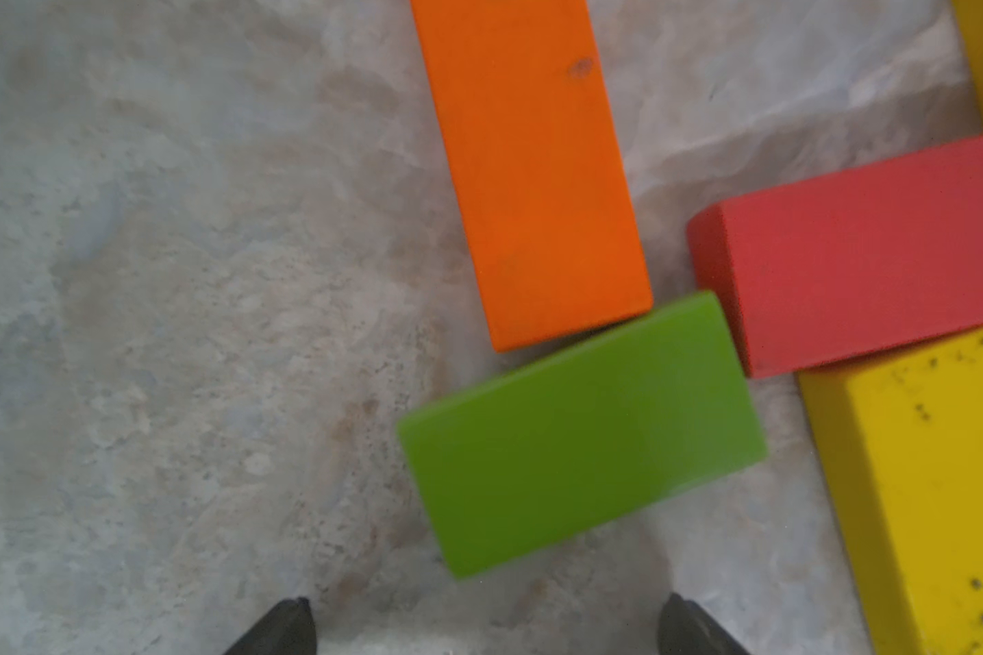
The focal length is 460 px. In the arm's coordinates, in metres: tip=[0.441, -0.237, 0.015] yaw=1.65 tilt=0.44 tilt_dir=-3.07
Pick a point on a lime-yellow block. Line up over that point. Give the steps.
Lime-yellow block: pixel (921, 417)
Where the gripper would land: (489, 615)
Offset right in the picture ≈ 0.075 m
Offset up in the picture ≈ 0.040 m
Picture right, in the arm's axes = (cos(yaw), sin(yaw)) = (cos(1.65), sin(1.65)) = (-0.079, 0.997)
Picture up, in the arm's axes = (-sin(yaw), cos(yaw)) = (-0.997, -0.079)
Move = offset right × picture right + offset up × picture up = 0.075 × (-0.079, 0.997) + 0.040 × (-0.997, -0.079) = (-0.046, 0.072) m
Goal = tip + move = (0.441, -0.237) + (-0.046, 0.072) = (0.395, -0.165) m
Distance to move = √((-0.046)² + 0.072²) = 0.085 m
Lined up before the move (within 0.02 m)? 0.085 ≥ 0.02, so no
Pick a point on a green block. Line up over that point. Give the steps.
Green block: pixel (628, 417)
Where the gripper would land: (489, 615)
Offset right in the picture ≈ 0.023 m
Offset up in the picture ≈ 0.041 m
Picture right, in the arm's axes = (cos(yaw), sin(yaw)) = (cos(1.65), sin(1.65)) = (-0.079, 0.997)
Picture up, in the arm's axes = (-sin(yaw), cos(yaw)) = (-0.997, -0.079)
Move = offset right × picture right + offset up × picture up = 0.023 × (-0.079, 0.997) + 0.041 × (-0.997, -0.079) = (-0.043, 0.020) m
Goal = tip + move = (0.441, -0.237) + (-0.043, 0.020) = (0.398, -0.217) m
Distance to move = √((-0.043)² + 0.020²) = 0.047 m
Lined up before the move (within 0.02 m)? 0.047 ≥ 0.02, so no
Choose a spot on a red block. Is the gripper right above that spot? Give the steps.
Red block: pixel (939, 240)
Where the gripper would land: (489, 615)
Offset right in the picture ≈ 0.076 m
Offset up in the picture ≈ 0.068 m
Picture right, in the arm's axes = (cos(yaw), sin(yaw)) = (cos(1.65), sin(1.65)) = (-0.079, 0.997)
Picture up, in the arm's axes = (-sin(yaw), cos(yaw)) = (-0.997, -0.079)
Move = offset right × picture right + offset up × picture up = 0.076 × (-0.079, 0.997) + 0.068 × (-0.997, -0.079) = (-0.074, 0.070) m
Goal = tip + move = (0.441, -0.237) + (-0.074, 0.070) = (0.367, -0.167) m
Distance to move = √((-0.074)² + 0.070²) = 0.102 m
Lined up (within 0.02 m)? 0.102 ≥ 0.02, so no
